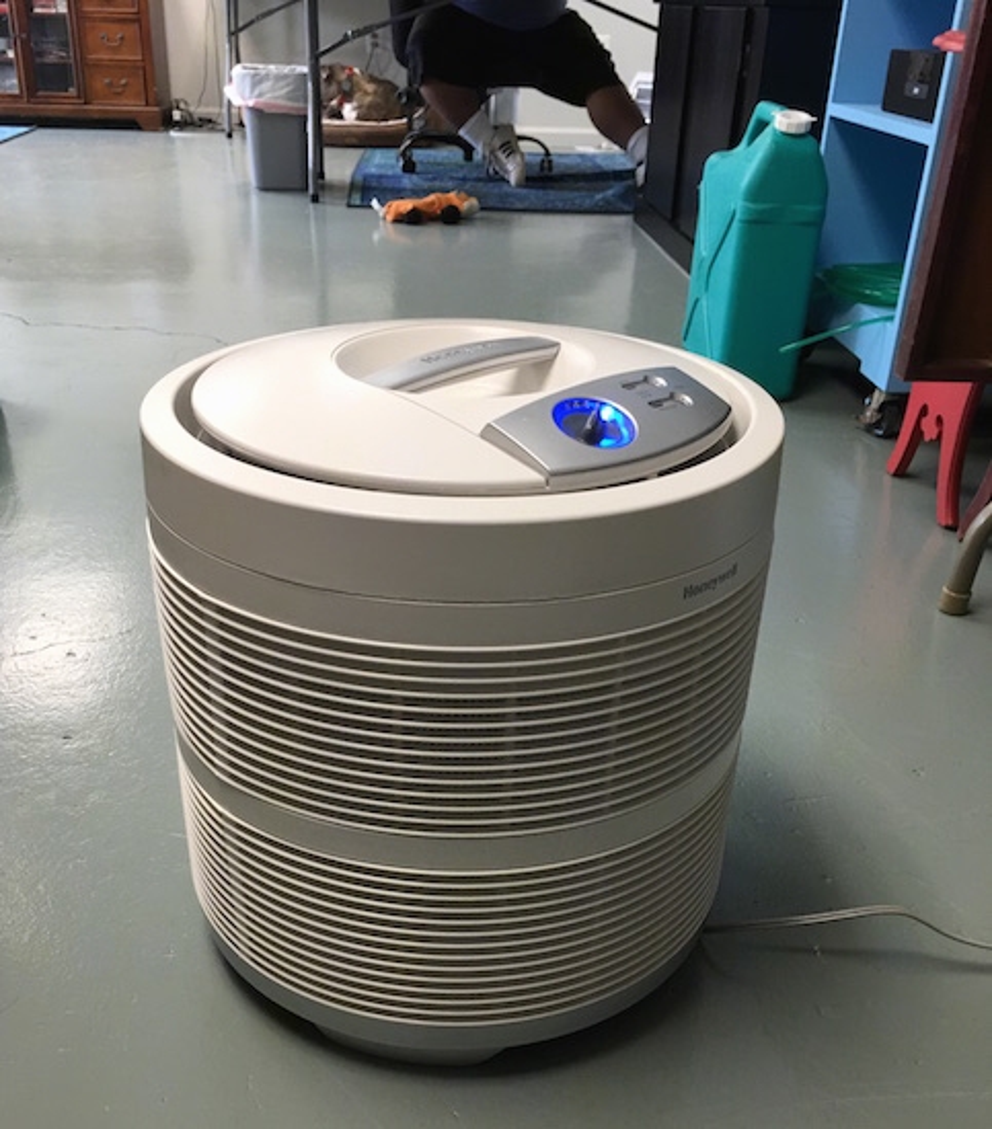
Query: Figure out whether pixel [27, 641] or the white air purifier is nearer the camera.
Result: The white air purifier
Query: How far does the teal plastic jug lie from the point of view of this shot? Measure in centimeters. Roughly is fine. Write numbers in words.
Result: Two hundred fifty-three centimetres
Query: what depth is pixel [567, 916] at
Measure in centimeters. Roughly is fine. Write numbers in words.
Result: One hundred sixty-one centimetres
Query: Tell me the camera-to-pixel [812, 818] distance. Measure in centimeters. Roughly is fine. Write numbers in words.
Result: One hundred eighty-three centimetres
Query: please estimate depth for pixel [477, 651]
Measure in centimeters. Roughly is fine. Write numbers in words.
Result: One hundred fifty-three centimetres
